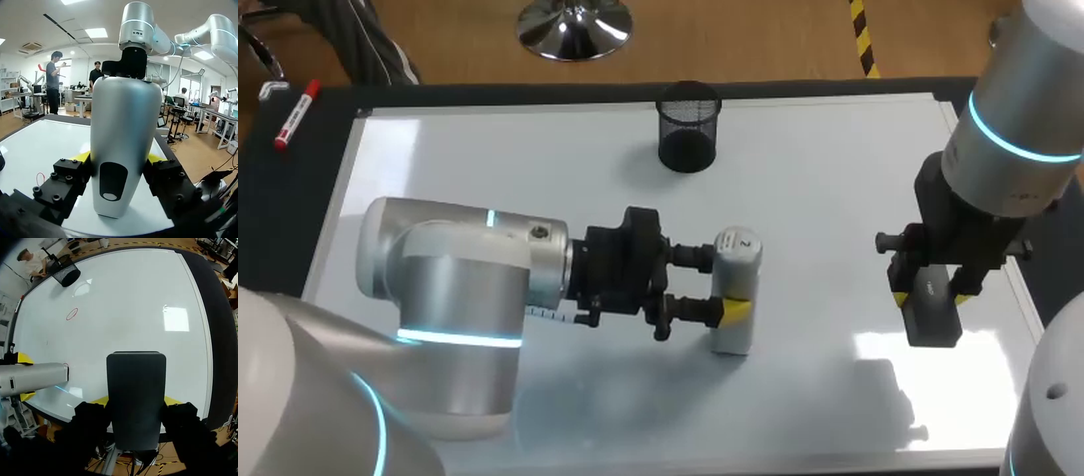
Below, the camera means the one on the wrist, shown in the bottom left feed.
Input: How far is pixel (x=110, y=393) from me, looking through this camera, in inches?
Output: 3.3 in
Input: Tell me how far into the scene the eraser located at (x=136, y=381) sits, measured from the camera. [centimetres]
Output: 8.0 cm
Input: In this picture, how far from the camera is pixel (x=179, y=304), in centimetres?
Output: 19.2 cm
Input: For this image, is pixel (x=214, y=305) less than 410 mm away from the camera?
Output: yes
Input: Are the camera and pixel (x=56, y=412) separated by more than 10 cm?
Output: yes
